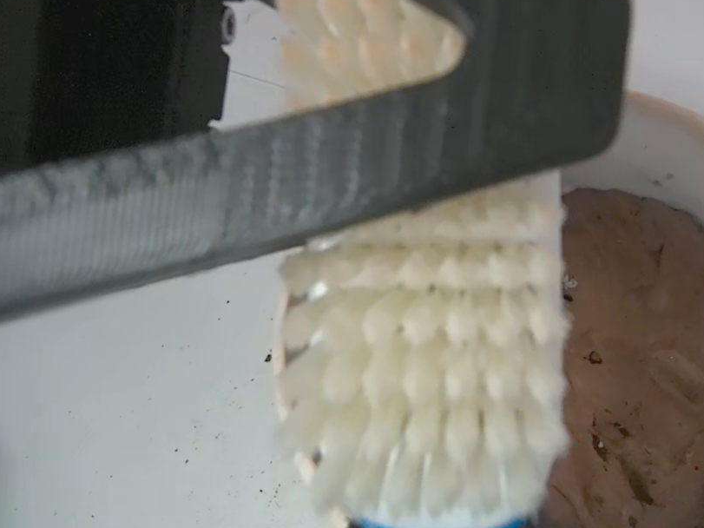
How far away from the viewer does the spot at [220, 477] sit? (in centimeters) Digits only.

38.9

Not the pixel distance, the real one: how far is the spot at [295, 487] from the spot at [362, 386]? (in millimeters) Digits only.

318

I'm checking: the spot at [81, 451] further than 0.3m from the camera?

yes

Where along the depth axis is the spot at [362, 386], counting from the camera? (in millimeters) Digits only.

74

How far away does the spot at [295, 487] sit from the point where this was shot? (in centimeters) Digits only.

37.1

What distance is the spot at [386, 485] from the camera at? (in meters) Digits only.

0.073

